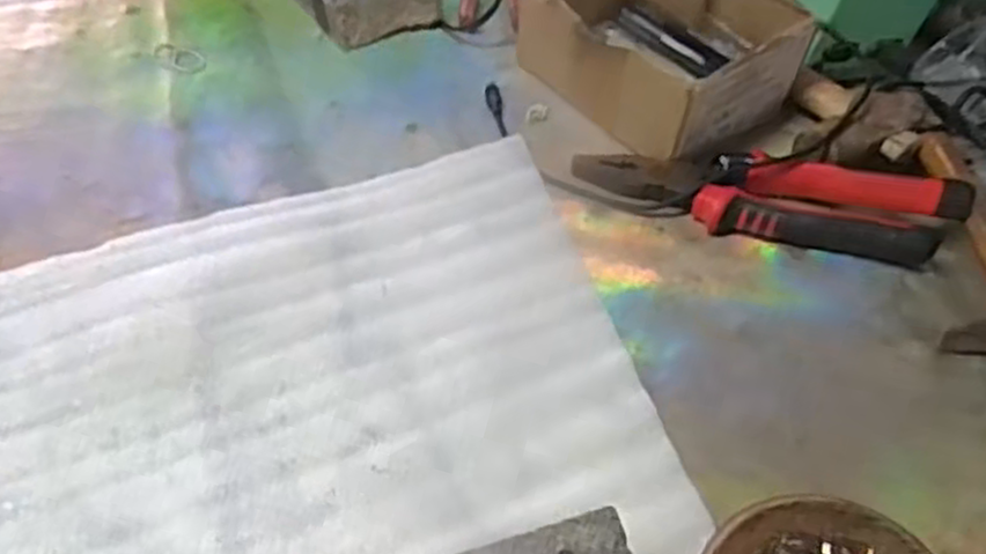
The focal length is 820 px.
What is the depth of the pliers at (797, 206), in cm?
48.9
